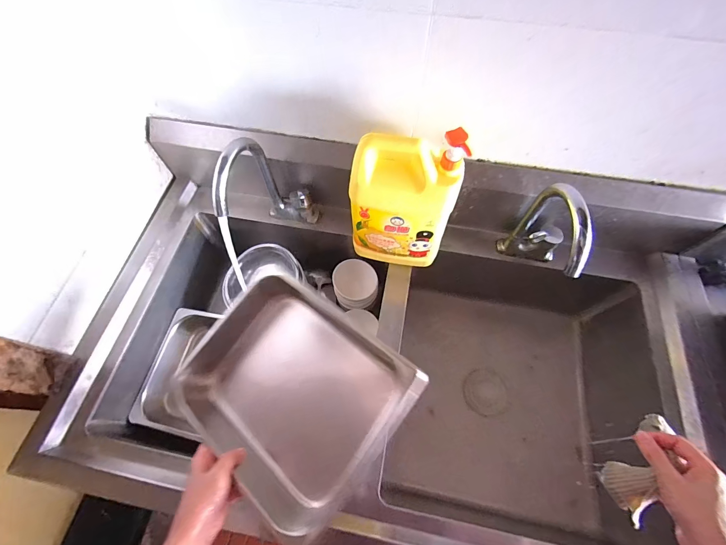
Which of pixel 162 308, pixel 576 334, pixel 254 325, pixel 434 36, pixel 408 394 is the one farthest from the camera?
pixel 576 334

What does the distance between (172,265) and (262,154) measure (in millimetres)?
346

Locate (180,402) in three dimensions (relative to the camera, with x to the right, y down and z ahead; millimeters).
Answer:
(-276, 195, 495)

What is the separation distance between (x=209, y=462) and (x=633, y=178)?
0.859m

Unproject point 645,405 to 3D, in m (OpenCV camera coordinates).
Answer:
(0.546, 0.258, 0.635)

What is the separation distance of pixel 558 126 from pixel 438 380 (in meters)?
0.617

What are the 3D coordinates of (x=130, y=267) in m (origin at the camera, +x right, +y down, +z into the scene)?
(-0.507, -0.011, 0.716)

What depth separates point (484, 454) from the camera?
78.8 centimetres

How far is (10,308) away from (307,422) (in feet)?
1.685

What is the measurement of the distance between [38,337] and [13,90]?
40.1 cm

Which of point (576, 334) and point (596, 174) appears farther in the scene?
point (576, 334)

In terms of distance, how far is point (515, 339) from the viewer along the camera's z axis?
887mm

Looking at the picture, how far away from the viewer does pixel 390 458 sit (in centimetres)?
77.4

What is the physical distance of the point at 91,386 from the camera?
628 millimetres

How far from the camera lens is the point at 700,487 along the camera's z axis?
13.62 inches

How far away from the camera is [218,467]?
417mm

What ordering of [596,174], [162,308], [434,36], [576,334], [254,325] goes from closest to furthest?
[434,36] → [254,325] → [596,174] → [162,308] → [576,334]

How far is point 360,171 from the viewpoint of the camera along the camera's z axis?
0.546 meters

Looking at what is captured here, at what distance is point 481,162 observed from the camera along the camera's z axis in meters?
0.647

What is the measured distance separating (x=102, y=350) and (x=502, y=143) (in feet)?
2.879

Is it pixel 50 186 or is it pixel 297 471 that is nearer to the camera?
pixel 297 471

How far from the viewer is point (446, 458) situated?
2.592 feet

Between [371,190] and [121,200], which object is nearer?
[371,190]
